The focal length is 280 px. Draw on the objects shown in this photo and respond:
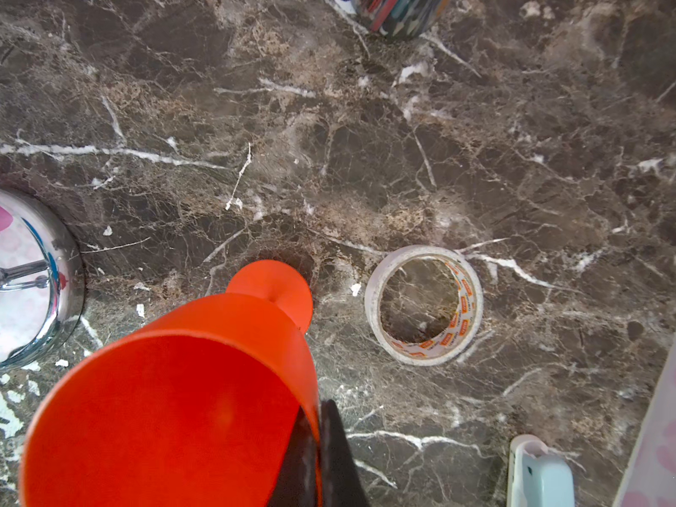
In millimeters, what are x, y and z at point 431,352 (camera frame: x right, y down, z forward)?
(76, 77, 244)

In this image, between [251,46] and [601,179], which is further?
[601,179]

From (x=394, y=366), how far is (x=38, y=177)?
34.0 centimetres

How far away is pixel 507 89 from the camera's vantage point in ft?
0.81

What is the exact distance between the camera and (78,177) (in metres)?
0.22

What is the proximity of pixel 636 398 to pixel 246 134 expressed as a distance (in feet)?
1.37

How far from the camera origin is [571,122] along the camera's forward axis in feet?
0.84

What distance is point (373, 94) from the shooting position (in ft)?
0.78

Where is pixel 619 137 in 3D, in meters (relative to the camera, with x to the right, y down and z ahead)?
(0.236, -0.091, 0.261)

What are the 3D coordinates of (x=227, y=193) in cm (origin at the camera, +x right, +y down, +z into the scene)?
(-9.4, -4.7, 23.3)

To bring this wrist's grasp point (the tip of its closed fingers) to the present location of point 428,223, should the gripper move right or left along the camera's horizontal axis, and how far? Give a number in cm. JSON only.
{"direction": "right", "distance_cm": 8.5}

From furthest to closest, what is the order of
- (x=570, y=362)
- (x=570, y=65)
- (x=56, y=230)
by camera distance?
(x=570, y=362) → (x=570, y=65) → (x=56, y=230)

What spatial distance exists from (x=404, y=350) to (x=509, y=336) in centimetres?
10.4

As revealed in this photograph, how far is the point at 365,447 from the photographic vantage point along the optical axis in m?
0.27

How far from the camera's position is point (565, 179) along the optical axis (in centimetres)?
25.9

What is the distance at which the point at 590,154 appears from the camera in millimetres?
259

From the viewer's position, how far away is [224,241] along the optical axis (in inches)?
9.30

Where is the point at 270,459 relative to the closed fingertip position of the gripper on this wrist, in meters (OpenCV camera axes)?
(-0.020, 0.031, 0.025)

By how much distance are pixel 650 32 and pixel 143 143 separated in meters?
0.42

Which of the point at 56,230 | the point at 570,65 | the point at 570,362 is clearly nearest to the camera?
the point at 56,230

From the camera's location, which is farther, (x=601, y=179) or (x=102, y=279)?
(x=601, y=179)

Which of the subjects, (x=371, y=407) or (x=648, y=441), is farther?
(x=648, y=441)

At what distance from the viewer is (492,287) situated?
26.2 cm

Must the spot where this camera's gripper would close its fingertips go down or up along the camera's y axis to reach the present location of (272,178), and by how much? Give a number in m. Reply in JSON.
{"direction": "up", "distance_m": 0.109}

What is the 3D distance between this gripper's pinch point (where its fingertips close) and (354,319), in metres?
0.16

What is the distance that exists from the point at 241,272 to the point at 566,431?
329mm

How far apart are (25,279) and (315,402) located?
0.27 metres
